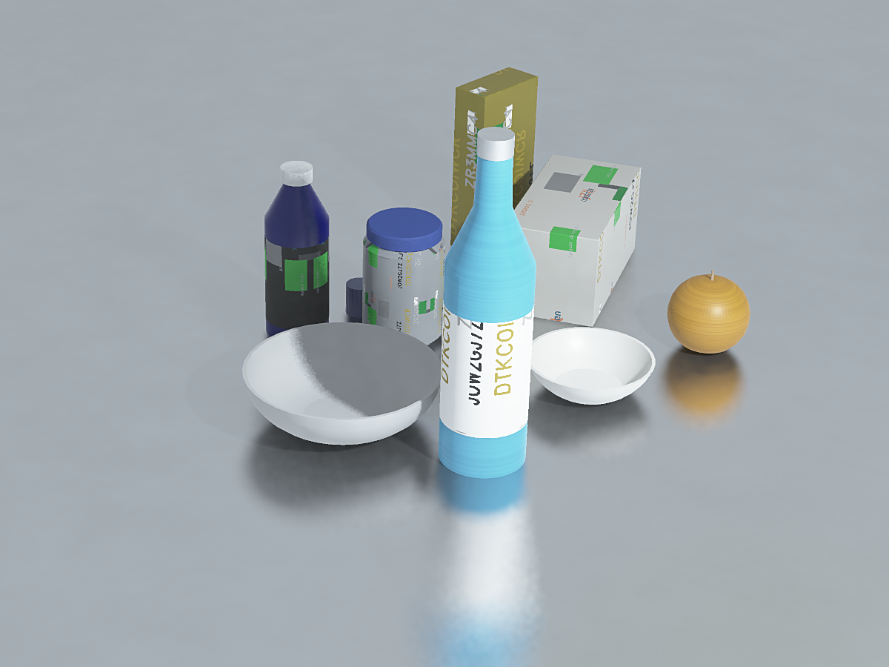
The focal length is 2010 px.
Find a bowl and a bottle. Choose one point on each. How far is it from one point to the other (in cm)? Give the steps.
Bowl: pixel (342, 381), depth: about 183.9 cm
Bottle: pixel (296, 253), depth: about 187.1 cm
Offset in the image plane: about 12.6 cm
Depth offset = 187.1 - 183.9 = 3.2 cm
Total distance = sqrt(offset in the image plane^2 + depth offset^2) = sqrt(12.6^2 + 3.2^2) = 13.0 cm
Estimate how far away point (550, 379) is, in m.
1.802
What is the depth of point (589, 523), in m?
1.659
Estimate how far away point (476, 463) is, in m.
1.709
